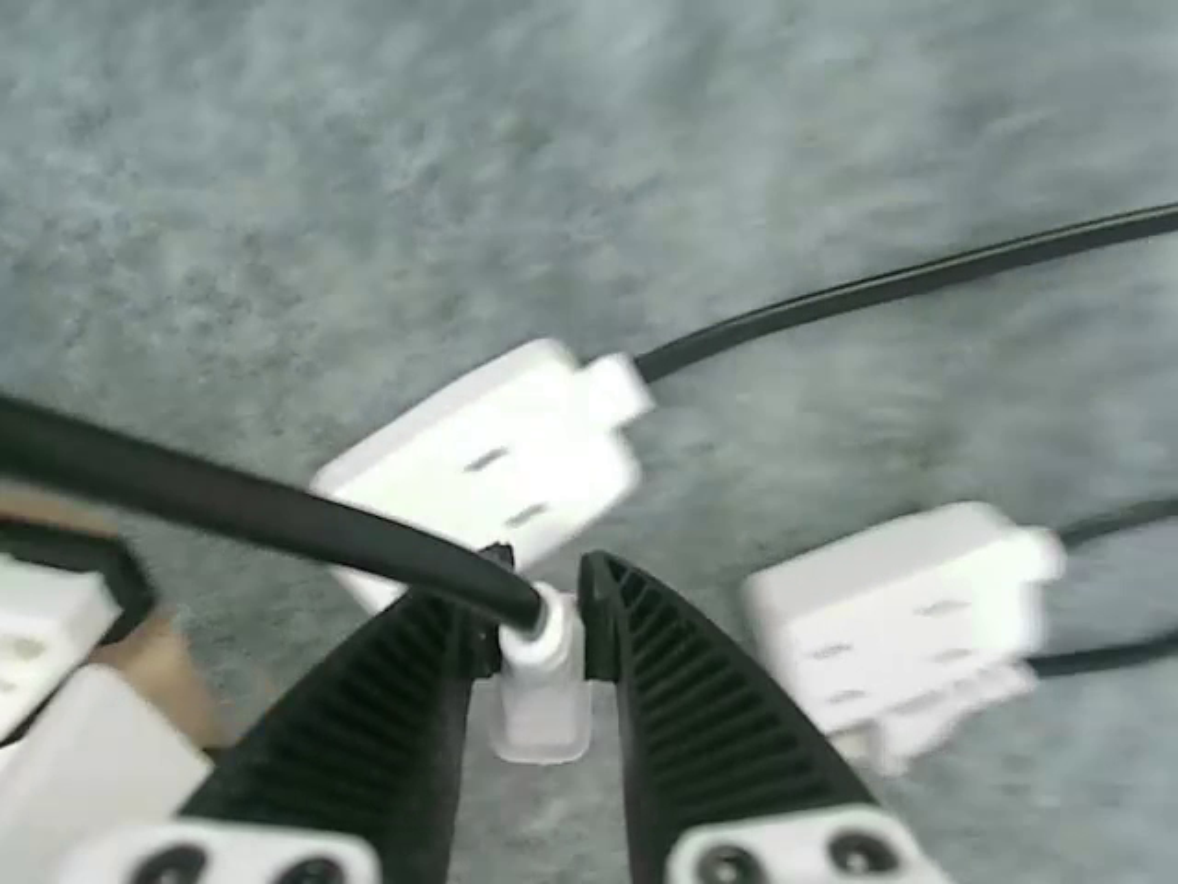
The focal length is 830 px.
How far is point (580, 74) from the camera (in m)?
0.124
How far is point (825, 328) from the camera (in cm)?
14.3
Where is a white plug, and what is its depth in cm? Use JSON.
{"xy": [512, 455], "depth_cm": 12.8}
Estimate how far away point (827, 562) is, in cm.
15.8
